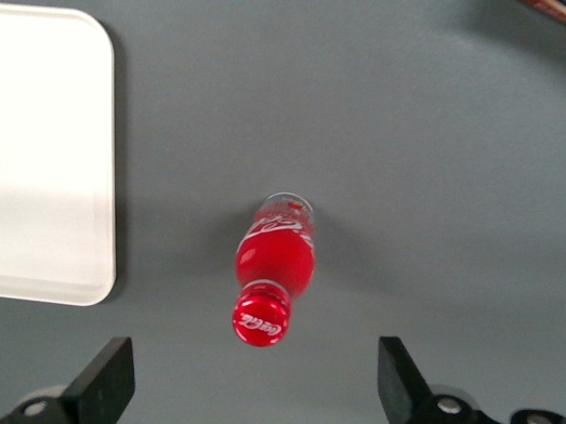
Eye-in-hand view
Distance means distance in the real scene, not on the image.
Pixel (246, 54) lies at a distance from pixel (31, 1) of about 19.0 cm.
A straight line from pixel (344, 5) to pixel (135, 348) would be 37.8 cm long.
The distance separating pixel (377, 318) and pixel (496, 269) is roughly 11.8 cm.
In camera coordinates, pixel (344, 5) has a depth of 33.6 cm.
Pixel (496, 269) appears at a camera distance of 38.5 cm.
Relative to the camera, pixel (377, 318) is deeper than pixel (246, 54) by 5.3 cm.
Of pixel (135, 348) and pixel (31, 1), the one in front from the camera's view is pixel (31, 1).
